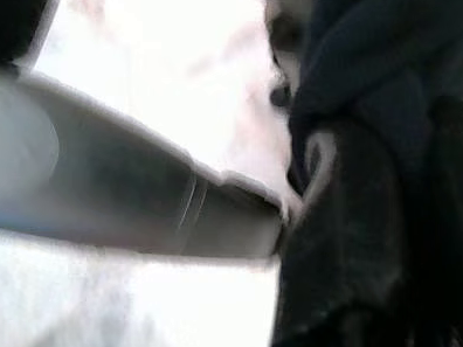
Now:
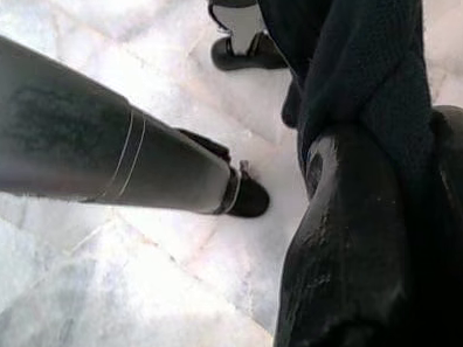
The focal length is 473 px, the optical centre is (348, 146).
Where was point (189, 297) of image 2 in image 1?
[226, 338]
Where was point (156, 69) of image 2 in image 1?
[216, 108]
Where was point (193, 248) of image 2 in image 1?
[235, 288]
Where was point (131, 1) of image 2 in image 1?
[200, 42]
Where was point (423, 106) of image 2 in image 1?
on the gripper
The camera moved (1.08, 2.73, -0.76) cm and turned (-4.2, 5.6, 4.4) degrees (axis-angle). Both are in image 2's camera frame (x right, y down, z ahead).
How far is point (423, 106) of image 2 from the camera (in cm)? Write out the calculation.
Same point in image 1: it moves with the camera, so can't triangulate
Depth ≈ 7.7 cm
